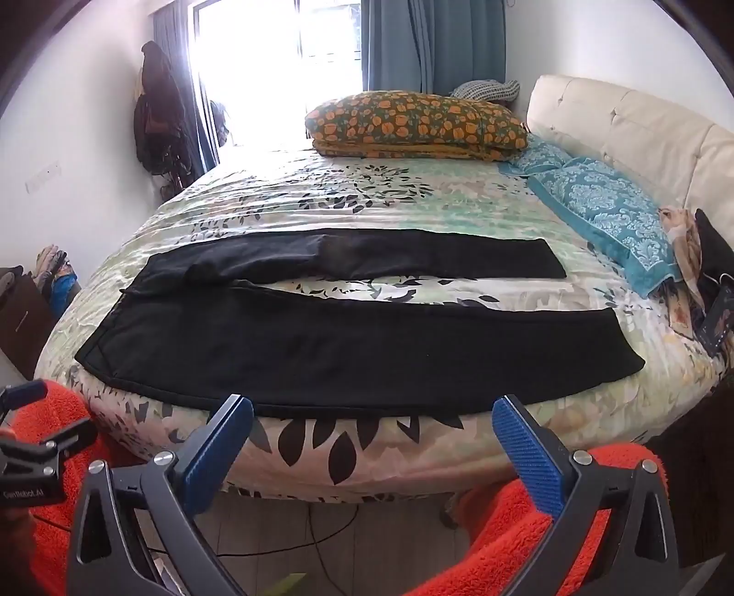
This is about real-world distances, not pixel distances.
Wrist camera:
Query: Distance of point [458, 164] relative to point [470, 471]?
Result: approx 108 cm
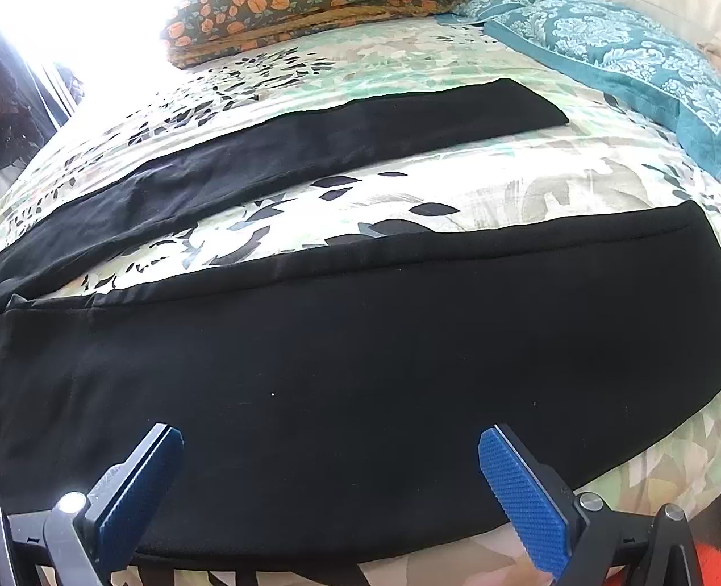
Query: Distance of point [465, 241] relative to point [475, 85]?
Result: approx 31 cm
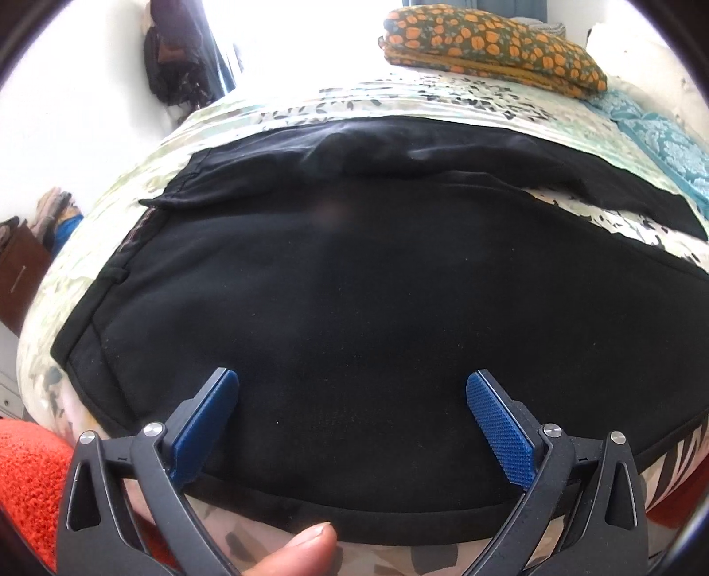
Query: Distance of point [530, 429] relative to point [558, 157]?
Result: approx 32 cm
